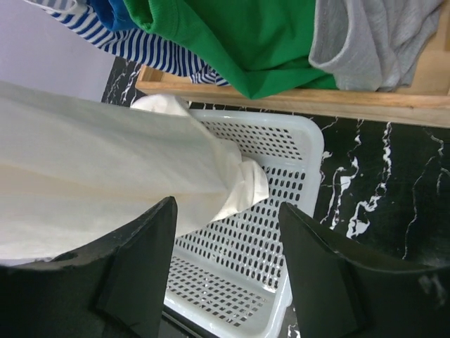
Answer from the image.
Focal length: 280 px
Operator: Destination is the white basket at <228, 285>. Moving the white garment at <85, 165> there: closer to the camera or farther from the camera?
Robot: Farther
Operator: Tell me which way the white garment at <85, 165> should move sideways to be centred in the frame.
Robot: Right
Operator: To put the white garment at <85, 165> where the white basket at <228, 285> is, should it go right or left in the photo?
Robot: Right
